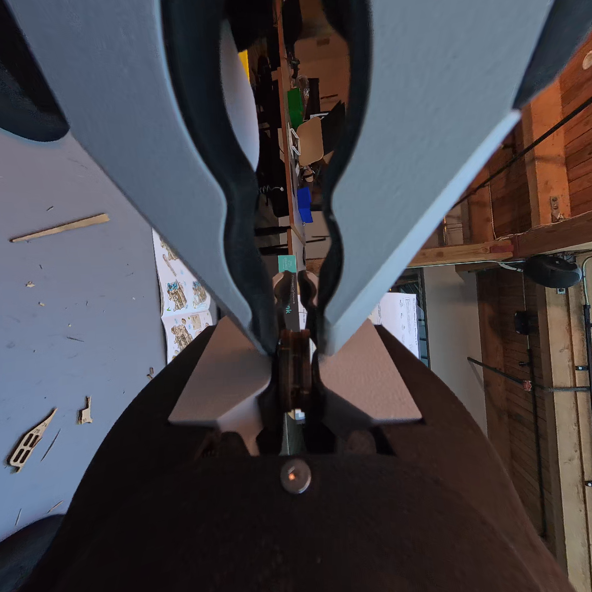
distance between the surface at (202, 428) and the surface at (377, 88) - 2.9in
the surface at (152, 87) distance from viewpoint - 1.4in
closer to viewer the surface at (516, 456) vs the surface at (202, 428) - The surface at (202, 428)
lens-to-surface at (390, 388) distance - 2.8in
the surface at (377, 88) observed depth - 1.3in
camera range to the surface at (463, 23) - 1.1in
